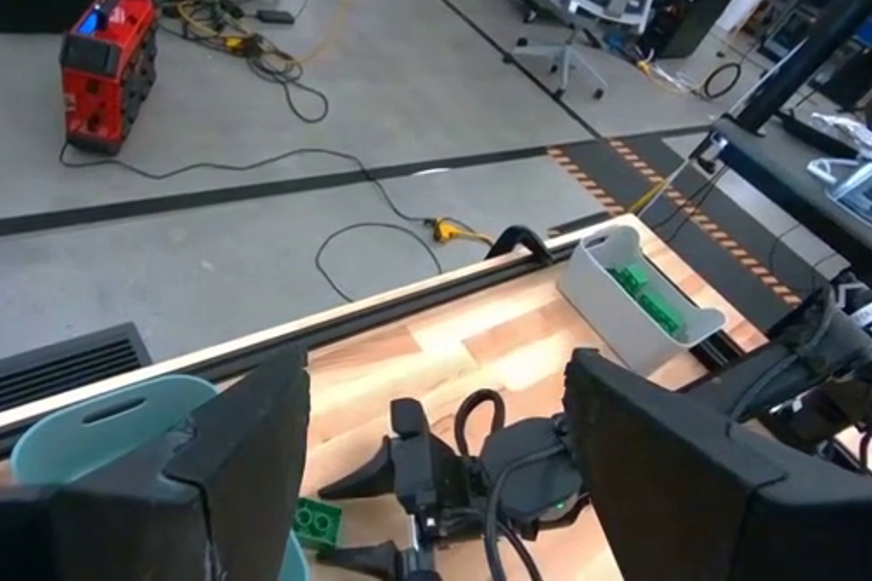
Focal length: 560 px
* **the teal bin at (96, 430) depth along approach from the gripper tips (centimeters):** 26.7
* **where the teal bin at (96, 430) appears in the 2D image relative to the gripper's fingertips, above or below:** below
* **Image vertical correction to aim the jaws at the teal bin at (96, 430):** down
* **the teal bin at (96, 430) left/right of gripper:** left
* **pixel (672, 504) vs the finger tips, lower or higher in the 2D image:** lower
